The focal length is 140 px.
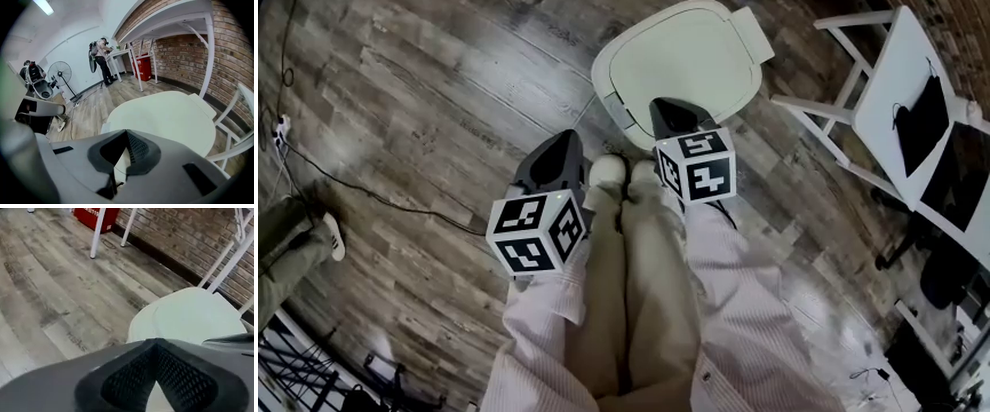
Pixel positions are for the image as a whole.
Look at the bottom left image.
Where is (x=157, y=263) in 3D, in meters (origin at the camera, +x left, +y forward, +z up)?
(-0.250, 1.145, 0.388)

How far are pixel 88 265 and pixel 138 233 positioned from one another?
57.5 centimetres

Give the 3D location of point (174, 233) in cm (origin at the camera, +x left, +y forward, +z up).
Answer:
(-35.9, 94.9, 57.7)

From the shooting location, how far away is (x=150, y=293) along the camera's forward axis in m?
0.887

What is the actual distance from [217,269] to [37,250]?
49.80 inches

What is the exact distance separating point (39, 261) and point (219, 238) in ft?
3.887

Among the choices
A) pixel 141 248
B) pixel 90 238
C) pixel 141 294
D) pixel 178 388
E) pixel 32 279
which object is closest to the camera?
pixel 178 388

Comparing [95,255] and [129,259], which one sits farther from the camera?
[129,259]

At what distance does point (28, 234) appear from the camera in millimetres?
858

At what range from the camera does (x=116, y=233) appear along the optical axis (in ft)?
4.077

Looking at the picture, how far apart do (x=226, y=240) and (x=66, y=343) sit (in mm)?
1112

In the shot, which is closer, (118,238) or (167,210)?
(167,210)

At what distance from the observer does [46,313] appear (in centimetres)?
61.8

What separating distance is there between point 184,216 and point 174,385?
1089 mm

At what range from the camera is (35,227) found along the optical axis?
93.1 centimetres

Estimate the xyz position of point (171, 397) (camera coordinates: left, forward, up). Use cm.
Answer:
(-3.0, 10.4, -6.7)

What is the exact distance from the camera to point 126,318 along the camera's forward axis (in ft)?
2.395

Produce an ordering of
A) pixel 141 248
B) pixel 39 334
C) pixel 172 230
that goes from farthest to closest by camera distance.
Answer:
pixel 141 248
pixel 172 230
pixel 39 334

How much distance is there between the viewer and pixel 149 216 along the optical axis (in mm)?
976

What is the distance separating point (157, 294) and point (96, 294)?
0.372 m

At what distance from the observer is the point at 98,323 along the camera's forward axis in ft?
2.201

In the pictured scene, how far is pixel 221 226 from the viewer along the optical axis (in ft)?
2.378
